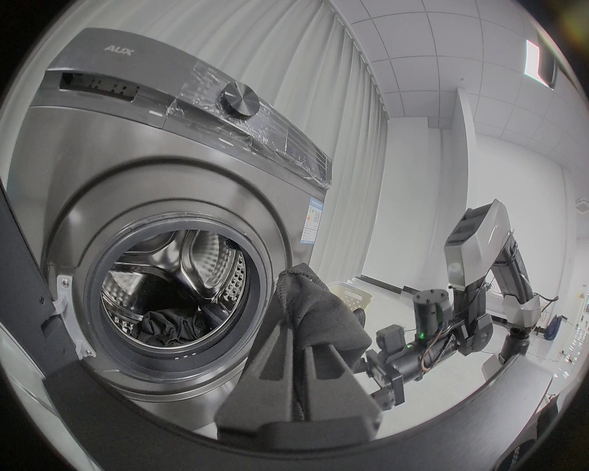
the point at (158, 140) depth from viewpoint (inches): 5
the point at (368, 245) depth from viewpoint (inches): 94
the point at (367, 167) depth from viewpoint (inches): 67
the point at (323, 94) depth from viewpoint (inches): 34
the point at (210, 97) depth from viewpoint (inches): 6
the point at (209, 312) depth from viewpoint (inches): 18
